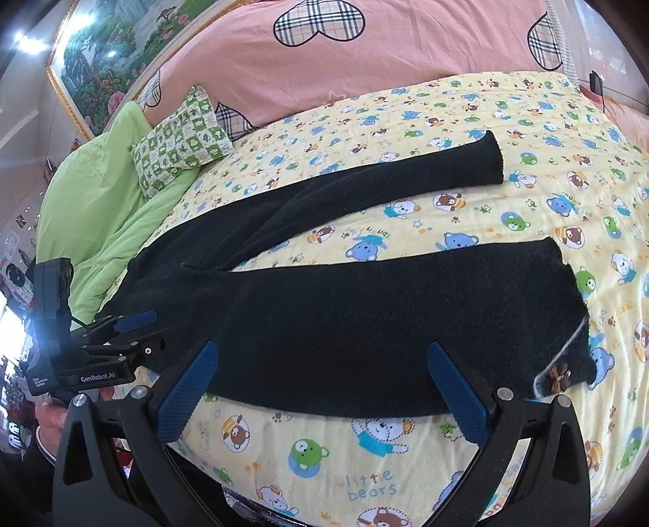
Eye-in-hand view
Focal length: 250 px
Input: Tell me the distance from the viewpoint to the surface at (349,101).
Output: 47.2 cm
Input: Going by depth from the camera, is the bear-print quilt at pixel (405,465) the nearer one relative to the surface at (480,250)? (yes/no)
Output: yes
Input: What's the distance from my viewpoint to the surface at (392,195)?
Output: 24.1 cm
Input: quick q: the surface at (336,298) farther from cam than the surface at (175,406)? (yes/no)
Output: yes
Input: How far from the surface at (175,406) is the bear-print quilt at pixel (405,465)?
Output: 11.8 cm
